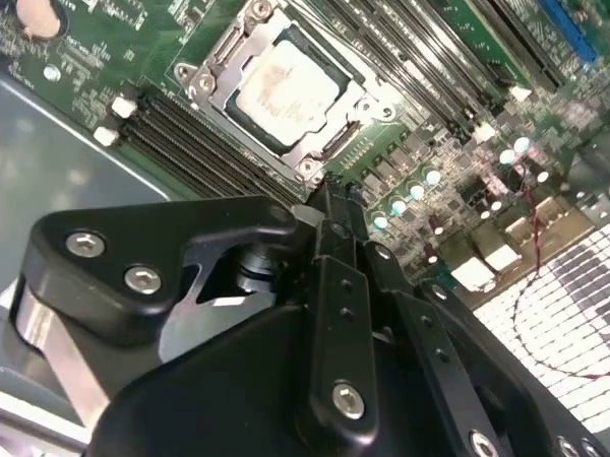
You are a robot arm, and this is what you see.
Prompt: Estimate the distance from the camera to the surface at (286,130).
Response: 21.5 cm

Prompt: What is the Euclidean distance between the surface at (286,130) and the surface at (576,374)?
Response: 18.0 cm

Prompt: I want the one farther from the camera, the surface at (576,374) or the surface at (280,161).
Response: the surface at (280,161)

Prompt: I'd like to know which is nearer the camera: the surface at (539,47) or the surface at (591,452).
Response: the surface at (591,452)

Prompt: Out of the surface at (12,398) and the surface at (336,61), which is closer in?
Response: the surface at (12,398)

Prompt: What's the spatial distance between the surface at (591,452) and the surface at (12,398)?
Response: 14.6 cm

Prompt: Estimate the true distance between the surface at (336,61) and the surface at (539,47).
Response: 9.7 cm

